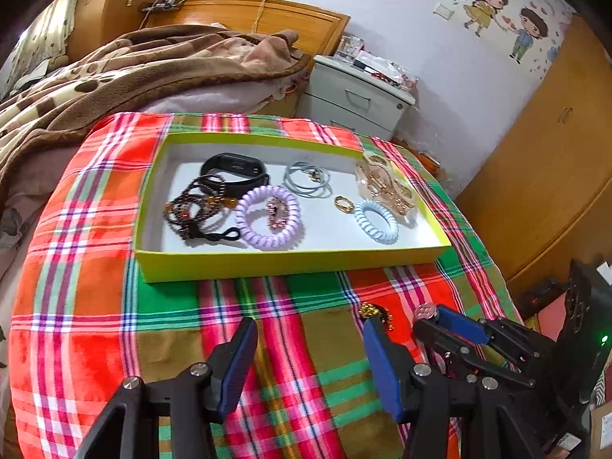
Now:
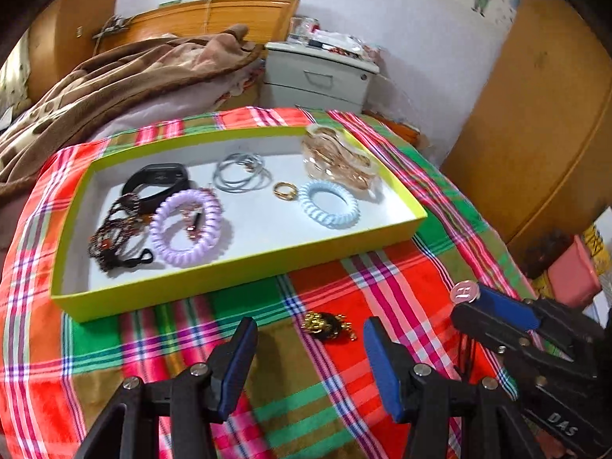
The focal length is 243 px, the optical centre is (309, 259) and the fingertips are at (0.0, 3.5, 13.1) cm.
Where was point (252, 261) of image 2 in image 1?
[320, 256]
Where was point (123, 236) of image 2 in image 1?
[208, 212]
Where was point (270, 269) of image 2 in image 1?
[333, 265]
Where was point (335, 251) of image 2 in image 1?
[380, 261]
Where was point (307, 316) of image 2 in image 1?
[363, 305]
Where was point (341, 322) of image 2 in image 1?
[387, 314]
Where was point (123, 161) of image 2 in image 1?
[198, 142]
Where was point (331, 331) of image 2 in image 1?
[380, 319]
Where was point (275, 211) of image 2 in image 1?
[336, 219]
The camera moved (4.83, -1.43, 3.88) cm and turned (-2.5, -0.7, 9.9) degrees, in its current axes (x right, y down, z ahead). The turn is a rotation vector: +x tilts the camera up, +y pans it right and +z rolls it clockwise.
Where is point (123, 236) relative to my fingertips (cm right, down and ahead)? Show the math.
In image 1: (208, 212)
Lens distortion: too large to triangulate
Depth by eye ≈ 13.4 cm
Right of the camera ≈ -13.1 cm
Down from the camera ≈ -1.6 cm
Offset = (right, down, depth) - fingertips = (-13.1, -1.6, 13.4) - (0.0, 3.5, 13.1) = (-13.1, -5.1, 0.3) cm
If I closed now, would that point be between the fingertips? no
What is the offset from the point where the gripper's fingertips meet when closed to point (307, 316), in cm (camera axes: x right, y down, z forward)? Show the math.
In image 1: (363, 305)
Lens distortion: small
Corrected for the turn = (363, 305) rotated by (2.5, 0.7, -9.9) degrees = (372, 284)
Shift in x = 372 - 307 = 65 px
Pixels from centre = 372 - 309 = 63 px
Depth = (focal length * move right - pixels from centre * move ahead) / shift = (243 * 4.83 - 63 * 3.88) / 65 = (1173.69 - 244.44) / 65 = 929.25 / 65 = 14.3 cm
Right of the camera = (x - centre x) * depth / focal length = (307 - 309) * 14.3 / 243 = -0.1 cm
Down from the camera = (y - centre y) * depth / focal length = (316 - 259) * 14.3 / 243 = 3.4 cm
Offset = (right, down, depth) - fingertips = (-0.1, 3.4, 14.3) - (0.0, 3.5, 13.1) = (-0.1, -0.1, 1.2) cm
If I closed now, would that point be between the fingertips? maybe
